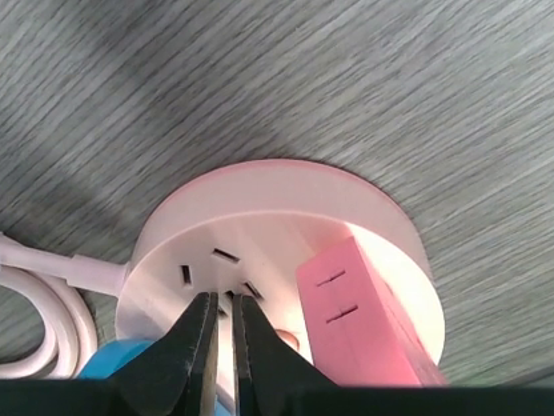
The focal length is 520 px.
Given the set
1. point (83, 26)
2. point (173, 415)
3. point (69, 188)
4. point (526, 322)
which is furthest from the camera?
point (526, 322)

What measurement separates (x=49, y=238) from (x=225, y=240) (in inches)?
2.89

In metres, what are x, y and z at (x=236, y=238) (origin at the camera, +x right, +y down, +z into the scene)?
(-0.011, 0.008, 0.138)

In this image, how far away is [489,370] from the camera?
0.670 feet

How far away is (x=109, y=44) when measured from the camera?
140 millimetres

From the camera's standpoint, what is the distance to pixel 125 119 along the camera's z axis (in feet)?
0.49

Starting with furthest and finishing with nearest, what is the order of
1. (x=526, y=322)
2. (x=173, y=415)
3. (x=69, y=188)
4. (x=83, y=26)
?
1. (x=526, y=322)
2. (x=69, y=188)
3. (x=83, y=26)
4. (x=173, y=415)

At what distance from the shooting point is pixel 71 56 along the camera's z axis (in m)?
0.14

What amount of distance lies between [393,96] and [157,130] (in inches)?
2.63

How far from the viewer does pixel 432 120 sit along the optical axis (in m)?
0.15

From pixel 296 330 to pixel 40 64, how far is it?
105mm

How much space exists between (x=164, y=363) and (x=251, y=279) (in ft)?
0.18

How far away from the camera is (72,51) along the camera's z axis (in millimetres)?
140

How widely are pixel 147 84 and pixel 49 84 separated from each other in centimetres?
2.8

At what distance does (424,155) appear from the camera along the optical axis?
0.16 m

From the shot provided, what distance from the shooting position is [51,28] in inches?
5.40

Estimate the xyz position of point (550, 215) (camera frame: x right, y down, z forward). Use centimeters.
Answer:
(8.3, 0.3, 16.7)

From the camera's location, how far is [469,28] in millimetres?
138

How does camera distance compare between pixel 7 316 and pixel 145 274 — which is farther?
pixel 7 316

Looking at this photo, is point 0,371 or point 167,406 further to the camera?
point 0,371

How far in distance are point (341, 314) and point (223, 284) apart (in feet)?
0.12

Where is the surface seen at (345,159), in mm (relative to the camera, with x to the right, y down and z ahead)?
(20, -14, 157)

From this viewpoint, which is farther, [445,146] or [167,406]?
[445,146]
